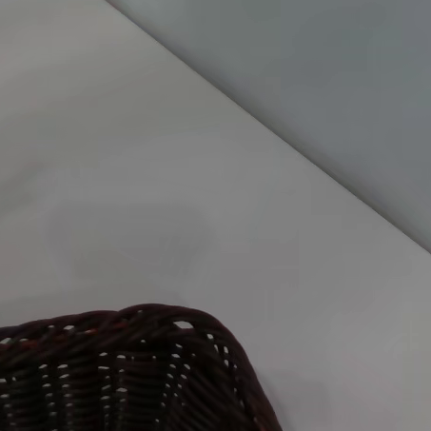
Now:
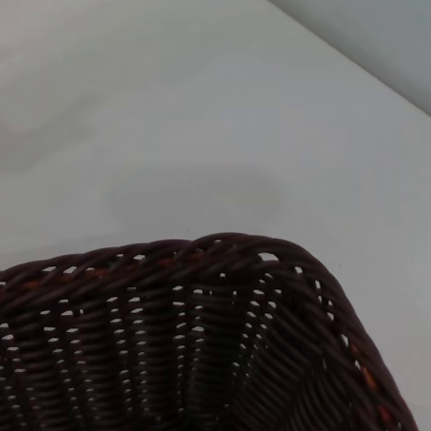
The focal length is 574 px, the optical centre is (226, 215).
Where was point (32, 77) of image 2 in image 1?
out of view
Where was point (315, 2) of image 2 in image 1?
[241, 79]
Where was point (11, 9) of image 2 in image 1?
out of view
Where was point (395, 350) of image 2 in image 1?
[308, 397]
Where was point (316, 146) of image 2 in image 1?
[241, 209]
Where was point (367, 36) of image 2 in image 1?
[286, 111]
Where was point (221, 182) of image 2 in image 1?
[154, 243]
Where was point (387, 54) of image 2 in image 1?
[304, 127]
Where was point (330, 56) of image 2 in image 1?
[255, 126]
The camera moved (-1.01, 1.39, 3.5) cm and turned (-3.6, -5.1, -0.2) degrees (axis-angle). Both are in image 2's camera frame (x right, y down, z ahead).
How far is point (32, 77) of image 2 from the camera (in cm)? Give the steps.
Same point in image 1: out of view, so can't triangulate
Depth by eye ≈ 37.4 cm
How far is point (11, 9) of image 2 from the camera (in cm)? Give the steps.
Same point in image 1: out of view, so can't triangulate
Depth by eye ≈ 40.6 cm
